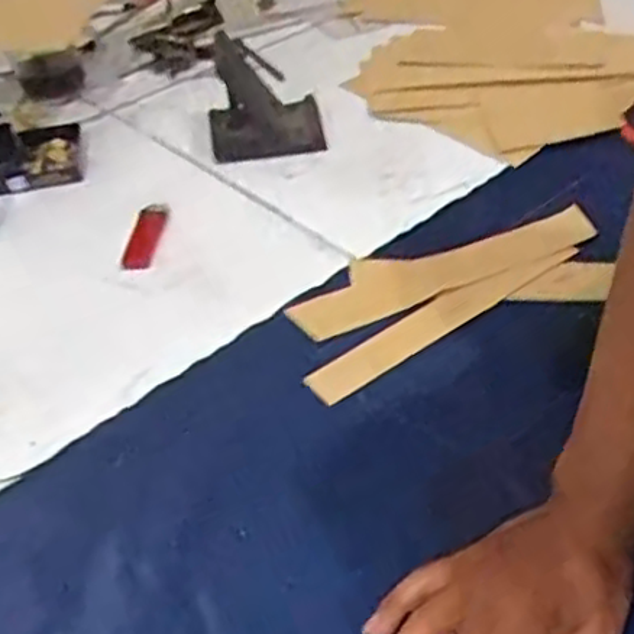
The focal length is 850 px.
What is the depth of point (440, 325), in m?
0.652
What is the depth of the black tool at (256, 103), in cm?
91.5
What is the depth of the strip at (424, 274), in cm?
70.1
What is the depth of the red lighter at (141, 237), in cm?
73.1
